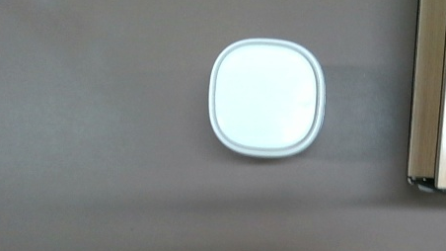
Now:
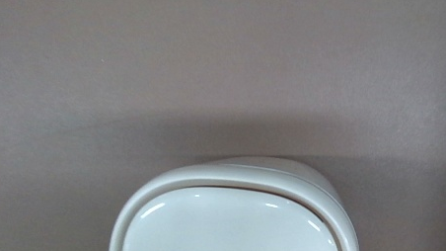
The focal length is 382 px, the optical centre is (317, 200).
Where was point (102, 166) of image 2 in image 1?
[182, 74]
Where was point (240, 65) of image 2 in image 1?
[262, 14]
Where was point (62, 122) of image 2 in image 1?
[161, 49]
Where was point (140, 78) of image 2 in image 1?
[206, 23]
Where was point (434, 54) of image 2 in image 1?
[368, 5]
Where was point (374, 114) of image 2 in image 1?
[337, 39]
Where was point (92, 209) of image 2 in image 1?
[176, 100]
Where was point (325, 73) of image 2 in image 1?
[308, 17]
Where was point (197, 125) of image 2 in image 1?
hidden
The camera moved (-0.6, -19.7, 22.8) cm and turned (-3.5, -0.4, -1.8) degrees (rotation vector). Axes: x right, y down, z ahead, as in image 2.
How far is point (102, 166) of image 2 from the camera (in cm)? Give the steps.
Match in image 1: (182, 74)
Lens distortion: small
Corrected for the turn = (182, 74) rotated by (3.5, 0.4, 1.8) degrees = (186, 44)
Shift in y = 44 − 166 = -122 px
Pixels from centre = 44 − 200 = -156 px
Depth = (focal length × move down − pixels from centre × move ahead) / shift = (382 × (-19.7) − (-156) × 22.8) / (-122) = (-7525.4 − (-3556.8)) / (-122) = -3968.6 / (-122) = 32.5 cm
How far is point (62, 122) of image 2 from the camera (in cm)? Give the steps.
Match in image 1: (161, 49)
Lens distortion: small
Corrected for the turn = (161, 49) rotated by (3.5, 0.4, 1.8) degrees = (165, 17)
Shift in y = 17 − 122 = -105 px
Pixels from centre = 17 − 200 = -183 px
Depth = (focal length × move down − pixels from centre × move ahead) / shift = (382 × (-19.7) − (-183) × 22.8) / (-105) = (-7525.4 − (-4172.4)) / (-105) = -3353 / (-105) = 31.9 cm
